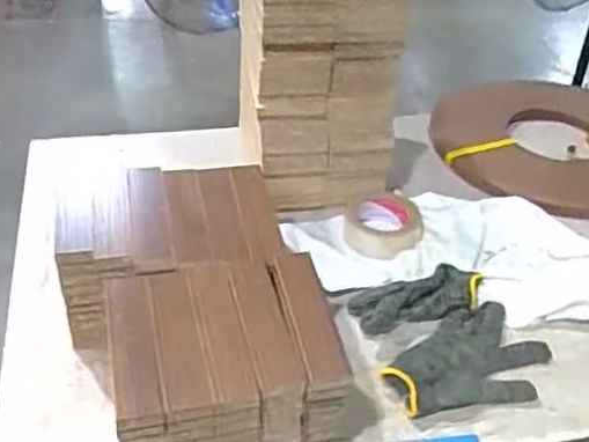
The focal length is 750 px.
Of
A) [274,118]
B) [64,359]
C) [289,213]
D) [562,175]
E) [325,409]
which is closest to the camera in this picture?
[325,409]

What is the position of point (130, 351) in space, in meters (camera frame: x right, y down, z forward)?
(-0.149, 0.118, 0.690)

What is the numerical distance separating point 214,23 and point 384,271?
1.193 meters

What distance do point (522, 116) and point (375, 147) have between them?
39.2cm

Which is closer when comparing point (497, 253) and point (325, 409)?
point (325, 409)

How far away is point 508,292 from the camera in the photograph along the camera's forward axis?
0.965 metres

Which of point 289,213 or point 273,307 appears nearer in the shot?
point 273,307

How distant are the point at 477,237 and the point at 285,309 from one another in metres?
0.382

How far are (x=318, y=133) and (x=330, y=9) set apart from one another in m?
0.178

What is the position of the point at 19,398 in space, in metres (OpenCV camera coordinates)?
(-0.289, 0.187, 0.806)

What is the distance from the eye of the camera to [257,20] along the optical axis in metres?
0.921

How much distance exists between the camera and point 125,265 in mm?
784

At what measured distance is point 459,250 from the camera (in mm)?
1028

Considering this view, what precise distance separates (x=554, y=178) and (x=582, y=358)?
448 mm

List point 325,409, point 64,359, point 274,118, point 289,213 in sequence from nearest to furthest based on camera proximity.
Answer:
point 325,409, point 64,359, point 274,118, point 289,213

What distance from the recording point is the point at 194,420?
64.4 centimetres

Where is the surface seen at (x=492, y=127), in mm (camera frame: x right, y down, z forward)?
(354, -167, 1330)

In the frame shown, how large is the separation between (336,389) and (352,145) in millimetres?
448

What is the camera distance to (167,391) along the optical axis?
2.107ft

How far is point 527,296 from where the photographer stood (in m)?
0.962

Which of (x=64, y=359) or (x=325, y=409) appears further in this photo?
(x=64, y=359)

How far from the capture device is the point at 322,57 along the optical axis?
0.963 metres

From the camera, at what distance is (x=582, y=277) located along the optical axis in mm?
984
